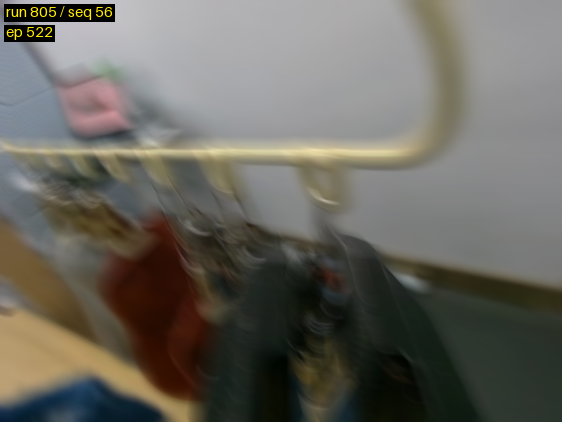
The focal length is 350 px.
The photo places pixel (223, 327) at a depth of 6.7 cm.
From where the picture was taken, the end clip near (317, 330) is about 8.6 cm away.
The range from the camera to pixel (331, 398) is 9.8 cm.
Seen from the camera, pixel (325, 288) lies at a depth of 9.4 cm.
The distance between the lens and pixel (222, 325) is 6.8 cm.
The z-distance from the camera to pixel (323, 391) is 9.6 cm.
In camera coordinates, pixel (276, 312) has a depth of 6.6 cm.
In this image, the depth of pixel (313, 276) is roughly 9.5 cm.
